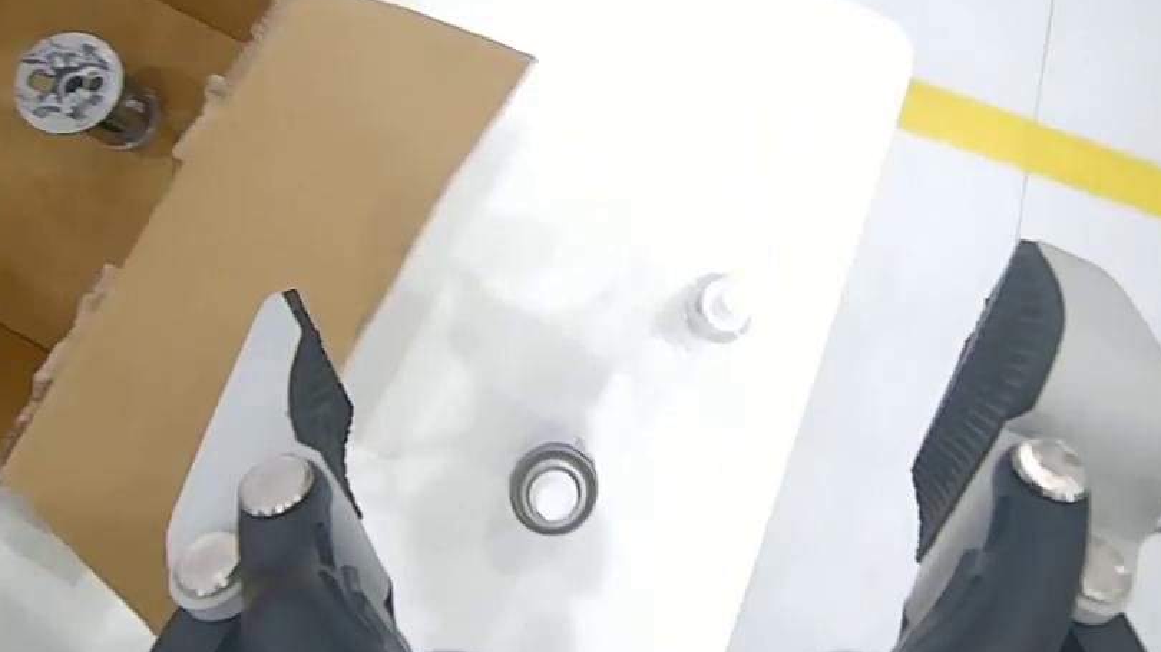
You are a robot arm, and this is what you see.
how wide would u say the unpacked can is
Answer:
5.1 cm or so.
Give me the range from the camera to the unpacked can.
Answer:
Maybe 42.2 cm.
